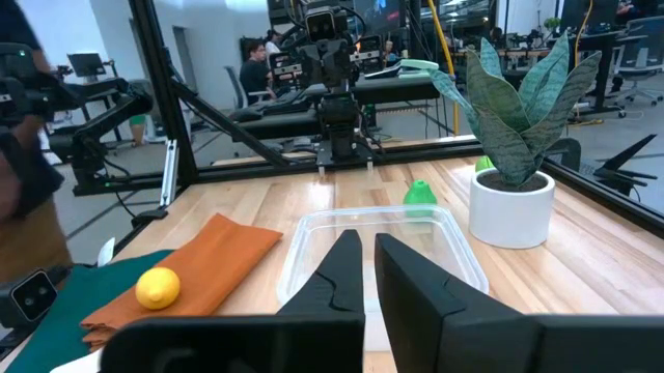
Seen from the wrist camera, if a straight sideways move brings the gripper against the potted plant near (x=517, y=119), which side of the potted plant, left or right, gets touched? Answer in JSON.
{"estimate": "left"}
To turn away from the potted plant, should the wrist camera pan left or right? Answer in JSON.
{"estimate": "left"}
